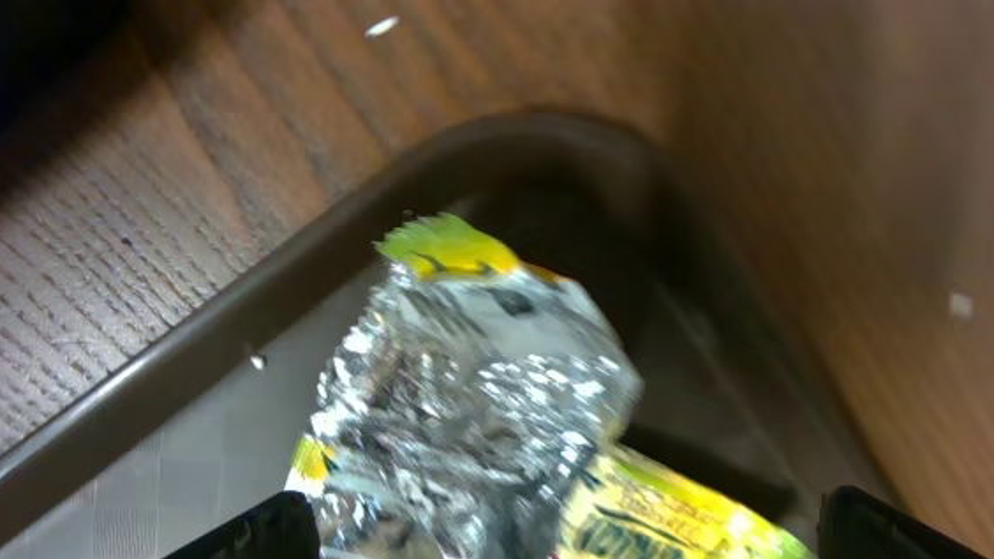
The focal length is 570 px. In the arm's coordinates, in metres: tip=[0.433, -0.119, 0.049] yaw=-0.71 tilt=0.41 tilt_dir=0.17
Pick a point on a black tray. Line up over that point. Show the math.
Black tray: pixel (161, 455)
Spot straight below the gripper: (516, 446)
Offset right in the image ≈ -0.079 m
Offset up in the image ≈ -0.003 m
Image right, in the arm's axes = (cos(yaw), sin(yaw)) = (cos(-0.71), sin(-0.71)) = (0.758, -0.652)
Image up, in the arm's axes = (-sin(yaw), cos(yaw)) = (0.652, 0.758)
Move = offset right × image right + offset up × image up = -0.079 × (0.758, -0.652) + (-0.003) × (0.652, 0.758) = (-0.062, 0.049) m
Goal = tip + move = (0.433, -0.119) + (-0.062, 0.049) = (0.371, -0.070) m
Length of the move = √((-0.062)² + 0.049²) = 0.079 m
Lined up to begin with (within 0.02 m)? 0.079 ≥ 0.02, so no
